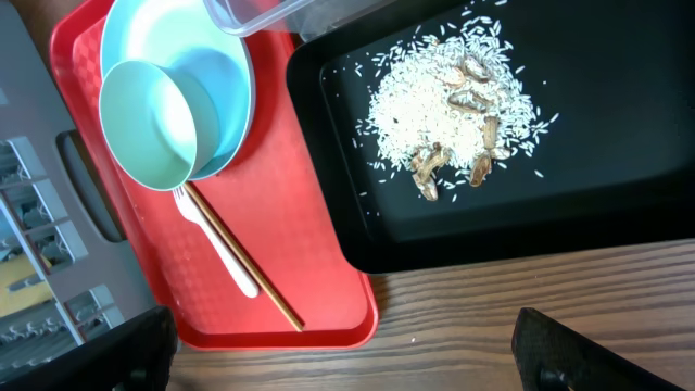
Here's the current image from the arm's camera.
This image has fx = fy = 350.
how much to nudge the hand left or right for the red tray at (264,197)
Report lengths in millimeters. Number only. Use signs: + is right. -82
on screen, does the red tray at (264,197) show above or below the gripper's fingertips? above
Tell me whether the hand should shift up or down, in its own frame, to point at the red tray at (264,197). down
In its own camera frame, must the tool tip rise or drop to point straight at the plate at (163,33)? up
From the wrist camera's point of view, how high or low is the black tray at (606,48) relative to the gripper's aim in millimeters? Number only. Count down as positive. -64
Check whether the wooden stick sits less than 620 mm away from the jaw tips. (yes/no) yes
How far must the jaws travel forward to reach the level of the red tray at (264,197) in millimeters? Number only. 249
